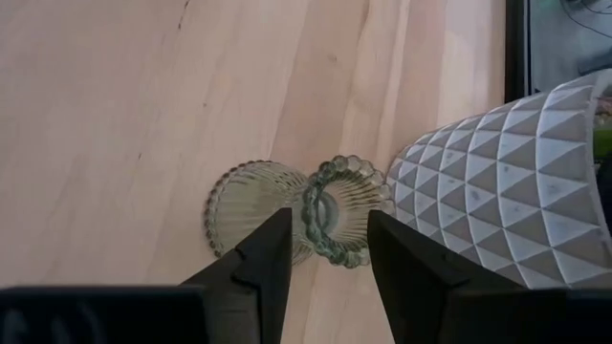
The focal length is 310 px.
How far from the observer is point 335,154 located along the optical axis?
0.21 m

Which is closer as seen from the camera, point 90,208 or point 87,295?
point 87,295

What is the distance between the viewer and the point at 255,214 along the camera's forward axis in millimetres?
177

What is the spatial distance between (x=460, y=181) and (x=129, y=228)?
0.569 feet

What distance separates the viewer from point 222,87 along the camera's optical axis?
18.5cm

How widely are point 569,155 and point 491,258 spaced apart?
60 mm

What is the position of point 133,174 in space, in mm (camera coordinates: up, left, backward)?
(-2, 86, -156)

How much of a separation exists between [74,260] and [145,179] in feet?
0.15

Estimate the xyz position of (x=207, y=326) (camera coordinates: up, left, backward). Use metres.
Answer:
(-0.018, 0.011, -0.035)

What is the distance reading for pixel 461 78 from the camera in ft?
0.98

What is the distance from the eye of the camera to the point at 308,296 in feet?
0.62

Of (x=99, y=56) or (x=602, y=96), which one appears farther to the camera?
(x=99, y=56)

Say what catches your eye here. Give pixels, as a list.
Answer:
- olive-grey glass holder [325, 211]

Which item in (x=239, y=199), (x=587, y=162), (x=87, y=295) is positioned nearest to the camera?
(x=87, y=295)

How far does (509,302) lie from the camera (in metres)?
0.04

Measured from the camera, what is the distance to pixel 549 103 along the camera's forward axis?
149 mm

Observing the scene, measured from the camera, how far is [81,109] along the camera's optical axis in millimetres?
150
